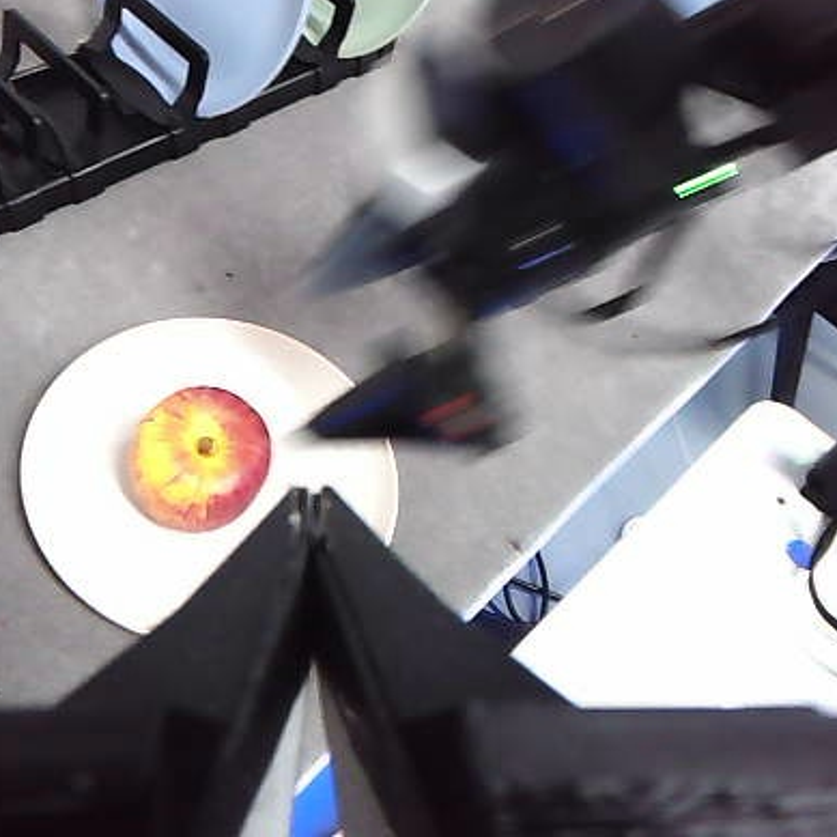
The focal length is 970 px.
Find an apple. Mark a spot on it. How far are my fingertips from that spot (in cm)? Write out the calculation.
Where the fingertips would meet: at (318, 556), depth ~ 12.3 cm
Apple: at (201, 448), depth ~ 47.5 cm
Ahead = object depth - fingertip depth = 47.5 - 12.3 = 35.2 cm
Right of the fingertips ~ -5.4 cm
Down from the fingertips ~ 3.2 cm
Total distance = sqrt(ahead**2 + right**2 + down**2) = sqrt(35.2**2 + (-5.4)**2 + 3.2**2) = 35.8 cm
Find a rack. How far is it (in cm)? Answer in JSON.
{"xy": [39, 136], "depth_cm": 59.8}
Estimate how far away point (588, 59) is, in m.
0.308
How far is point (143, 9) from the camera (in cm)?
68.1
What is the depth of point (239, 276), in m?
0.638
